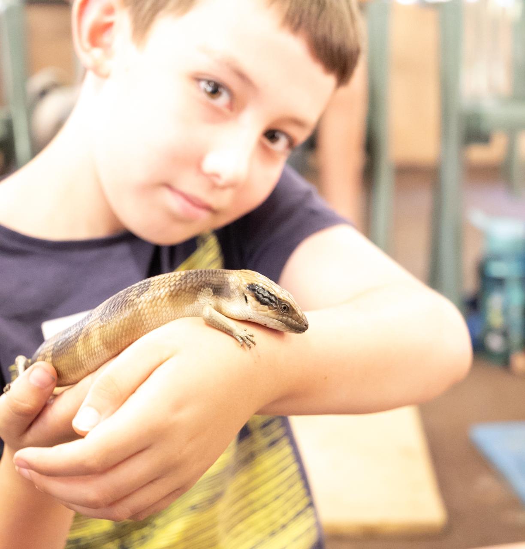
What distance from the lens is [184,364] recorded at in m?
0.34

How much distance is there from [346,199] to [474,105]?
72 cm

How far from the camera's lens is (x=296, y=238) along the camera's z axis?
71 centimetres

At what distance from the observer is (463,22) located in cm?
223

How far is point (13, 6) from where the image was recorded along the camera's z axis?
1.62 meters

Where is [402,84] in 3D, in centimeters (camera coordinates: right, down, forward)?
(60, -81, 253)

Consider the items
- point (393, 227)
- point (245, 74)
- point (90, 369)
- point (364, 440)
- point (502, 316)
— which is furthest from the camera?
point (393, 227)

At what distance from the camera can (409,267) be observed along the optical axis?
270cm

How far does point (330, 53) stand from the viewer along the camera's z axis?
50 centimetres

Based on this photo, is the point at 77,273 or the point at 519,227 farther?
the point at 519,227

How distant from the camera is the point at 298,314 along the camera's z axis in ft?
1.18

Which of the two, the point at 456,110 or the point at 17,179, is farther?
the point at 456,110

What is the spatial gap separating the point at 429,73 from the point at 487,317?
3.57 feet

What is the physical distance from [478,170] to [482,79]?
29.4 inches

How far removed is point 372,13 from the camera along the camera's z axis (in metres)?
2.20

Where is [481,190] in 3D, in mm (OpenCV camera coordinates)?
(1140, -436, 3080)

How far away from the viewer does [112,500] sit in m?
0.33

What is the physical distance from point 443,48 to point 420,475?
162 centimetres

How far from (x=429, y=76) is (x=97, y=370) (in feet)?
8.24

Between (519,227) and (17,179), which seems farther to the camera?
(519,227)

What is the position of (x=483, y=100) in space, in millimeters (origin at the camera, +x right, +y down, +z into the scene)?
(898, -709, 2408)

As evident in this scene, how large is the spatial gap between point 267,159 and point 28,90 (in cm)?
122

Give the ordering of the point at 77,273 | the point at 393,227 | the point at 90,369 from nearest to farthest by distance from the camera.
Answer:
the point at 90,369
the point at 77,273
the point at 393,227
